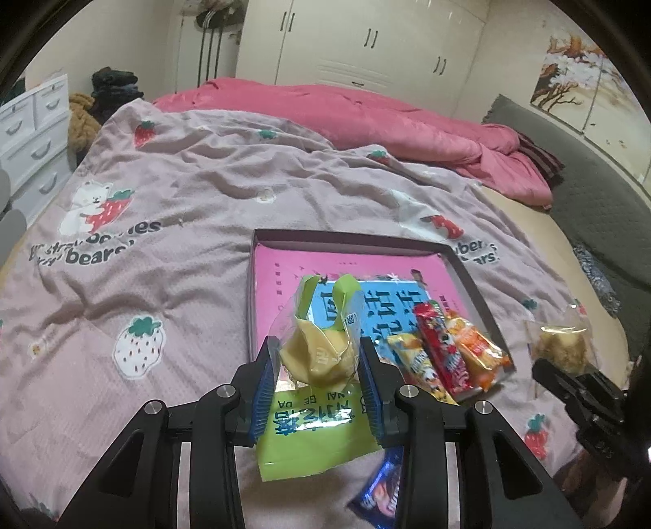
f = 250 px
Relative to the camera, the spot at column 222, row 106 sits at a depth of 54.4 cm.
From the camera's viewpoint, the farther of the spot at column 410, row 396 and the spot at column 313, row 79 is the spot at column 313, row 79.
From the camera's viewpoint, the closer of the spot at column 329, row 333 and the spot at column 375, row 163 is the spot at column 329, row 333.
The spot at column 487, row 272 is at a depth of 36.4 cm.
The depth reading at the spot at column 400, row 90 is 199.4 cm.
